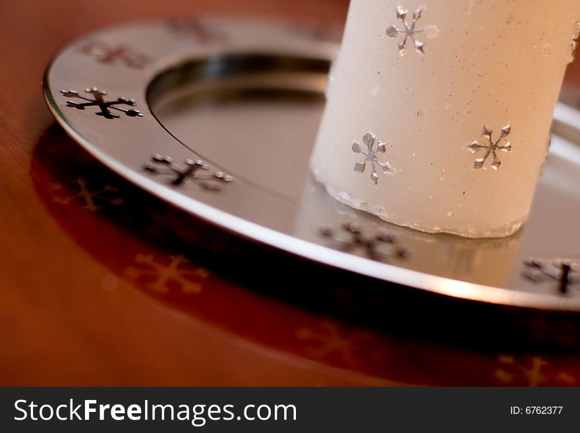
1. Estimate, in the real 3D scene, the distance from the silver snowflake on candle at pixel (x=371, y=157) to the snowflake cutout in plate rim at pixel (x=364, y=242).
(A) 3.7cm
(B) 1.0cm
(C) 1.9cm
(A) 3.7cm
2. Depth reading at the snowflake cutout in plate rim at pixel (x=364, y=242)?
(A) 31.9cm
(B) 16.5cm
(A) 31.9cm
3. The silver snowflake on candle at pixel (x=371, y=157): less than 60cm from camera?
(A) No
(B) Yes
(B) Yes
